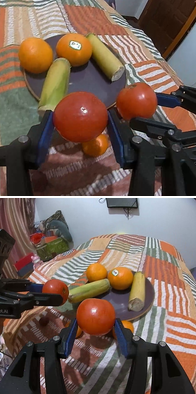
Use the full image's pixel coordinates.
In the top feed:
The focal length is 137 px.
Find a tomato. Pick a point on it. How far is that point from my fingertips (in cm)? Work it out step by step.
Where the fingertips would meet: at (81, 114), depth ≈ 13.1 cm
Tomato: at (81, 116), depth ≈ 9.6 cm
Ahead = object depth − fingertip depth = 9.6 − 13.1 = -3.5 cm
Right of the fingertips ≈ 0.0 cm
Down from the fingertips ≈ -0.7 cm
Straight-line distance = √(ahead² + right² + down²) = √((-3.5)² + 0.0² + (-0.7)²) = 3.6 cm
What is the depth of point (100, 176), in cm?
14.6
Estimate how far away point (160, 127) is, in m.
0.119
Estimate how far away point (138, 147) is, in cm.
6.8
